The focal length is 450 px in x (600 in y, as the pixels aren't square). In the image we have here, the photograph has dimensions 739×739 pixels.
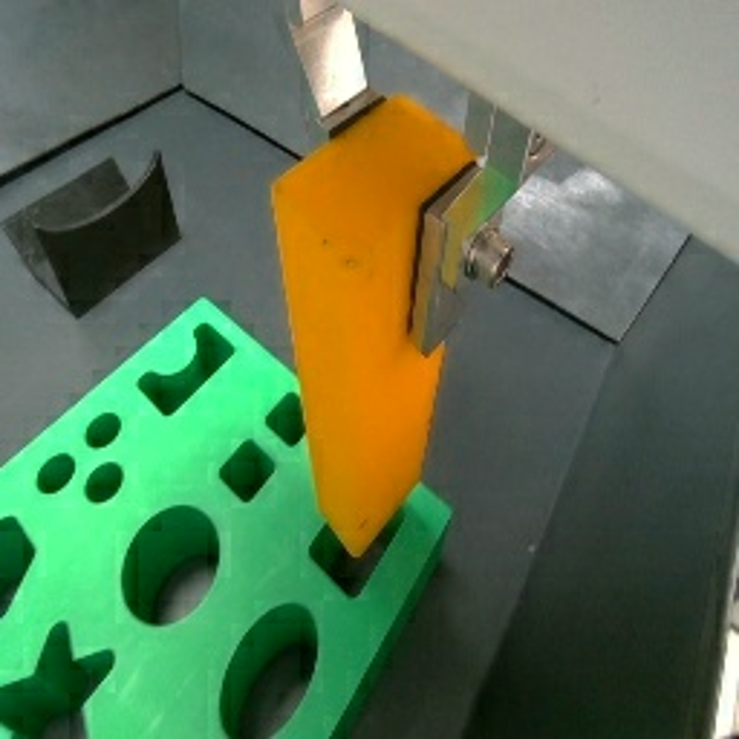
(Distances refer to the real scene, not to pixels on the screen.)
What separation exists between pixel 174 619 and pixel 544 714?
8.35 inches

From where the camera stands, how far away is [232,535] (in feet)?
0.839

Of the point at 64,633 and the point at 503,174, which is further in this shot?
the point at 64,633

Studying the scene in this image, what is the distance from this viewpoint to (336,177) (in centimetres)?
11.8

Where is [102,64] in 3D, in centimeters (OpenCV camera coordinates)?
(-33.9, -30.3, 58.6)

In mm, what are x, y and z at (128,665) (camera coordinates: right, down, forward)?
(-114, 108, 220)

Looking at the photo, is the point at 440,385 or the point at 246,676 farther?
the point at 440,385

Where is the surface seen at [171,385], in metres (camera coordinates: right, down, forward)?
(-0.136, 0.007, 0.324)

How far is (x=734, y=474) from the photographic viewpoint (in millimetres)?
176

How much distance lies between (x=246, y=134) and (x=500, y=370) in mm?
415

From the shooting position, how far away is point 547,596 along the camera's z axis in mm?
259

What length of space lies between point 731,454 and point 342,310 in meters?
0.175

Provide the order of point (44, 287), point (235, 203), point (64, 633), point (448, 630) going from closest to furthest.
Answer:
1. point (64, 633)
2. point (448, 630)
3. point (44, 287)
4. point (235, 203)

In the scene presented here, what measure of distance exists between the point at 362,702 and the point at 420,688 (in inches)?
1.47

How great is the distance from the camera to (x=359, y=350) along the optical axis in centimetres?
12.9

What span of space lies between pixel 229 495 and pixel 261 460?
31 mm

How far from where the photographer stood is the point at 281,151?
57.4 cm

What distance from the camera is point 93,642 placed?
0.225 meters

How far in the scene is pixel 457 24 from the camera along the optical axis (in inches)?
2.85

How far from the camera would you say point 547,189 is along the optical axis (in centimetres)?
43.2

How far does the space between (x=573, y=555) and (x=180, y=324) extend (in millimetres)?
292

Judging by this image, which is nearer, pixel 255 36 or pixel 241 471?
pixel 241 471

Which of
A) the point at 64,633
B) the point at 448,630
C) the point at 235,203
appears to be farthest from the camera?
the point at 235,203
